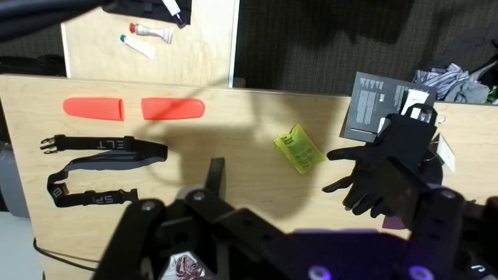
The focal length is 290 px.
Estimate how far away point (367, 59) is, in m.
1.276
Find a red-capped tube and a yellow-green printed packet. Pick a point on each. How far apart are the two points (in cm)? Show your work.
Red-capped tube: pixel (153, 32), depth: about 55.8 cm
Yellow-green printed packet: pixel (300, 150), depth: about 56.3 cm
Difference in the image plane: about 36.9 cm
Depth difference = 56.3 - 55.8 = 0.5 cm
Distance = sqrt(difference in the image plane^2 + depth difference^2) = sqrt(36.9^2 + 0.5^2) = 36.9 cm
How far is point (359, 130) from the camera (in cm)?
54.6
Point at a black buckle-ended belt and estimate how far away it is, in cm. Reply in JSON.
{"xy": [113, 160], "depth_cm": 56.3}
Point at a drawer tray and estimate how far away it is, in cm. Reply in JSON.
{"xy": [199, 58], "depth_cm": 58.9}
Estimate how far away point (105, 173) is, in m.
0.595
